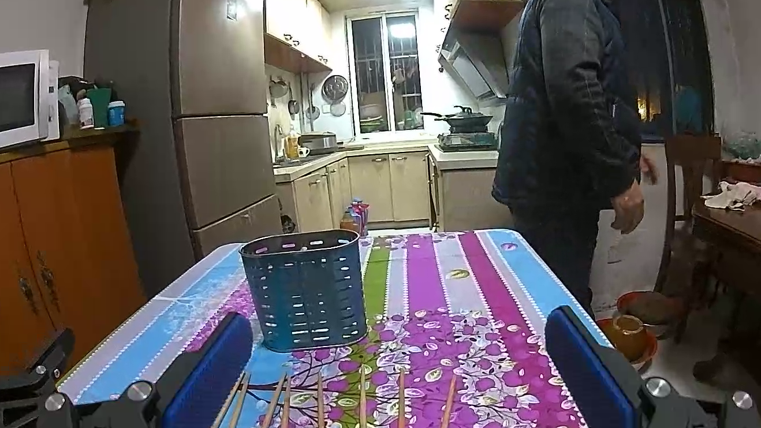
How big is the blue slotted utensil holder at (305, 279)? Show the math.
Physical span ≈ 15.8 cm
Edge pixels: (298, 233), (310, 348)
Span in pixels = √((310 - 298)² + (348 - 233)²) = 116 px
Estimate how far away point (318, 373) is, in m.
0.389
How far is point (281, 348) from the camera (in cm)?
43.4
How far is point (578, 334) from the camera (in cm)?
9.1
